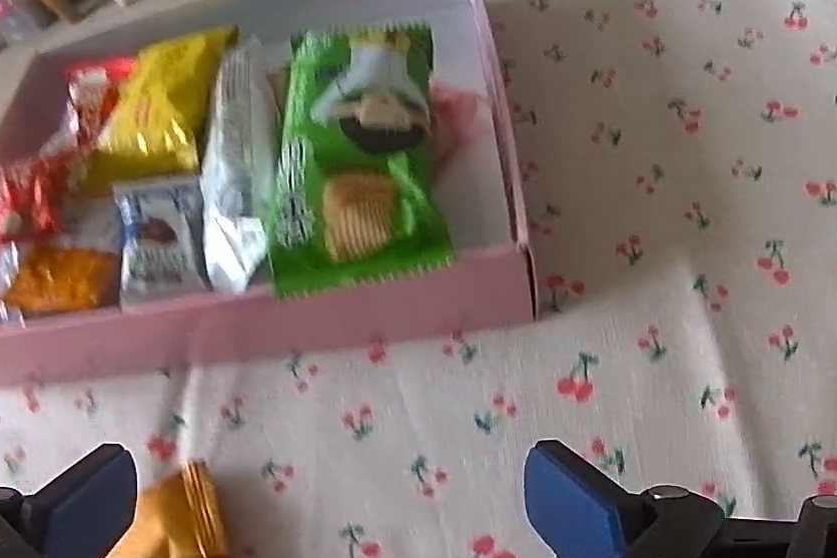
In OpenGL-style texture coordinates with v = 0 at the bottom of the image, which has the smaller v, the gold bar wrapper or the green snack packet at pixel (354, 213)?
the gold bar wrapper
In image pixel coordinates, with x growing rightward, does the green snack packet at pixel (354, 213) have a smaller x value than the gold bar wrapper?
no
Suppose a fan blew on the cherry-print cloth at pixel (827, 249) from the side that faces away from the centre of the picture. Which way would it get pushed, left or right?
left
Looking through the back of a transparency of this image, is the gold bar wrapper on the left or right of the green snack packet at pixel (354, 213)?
right
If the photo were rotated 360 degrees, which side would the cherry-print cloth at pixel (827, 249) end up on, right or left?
right
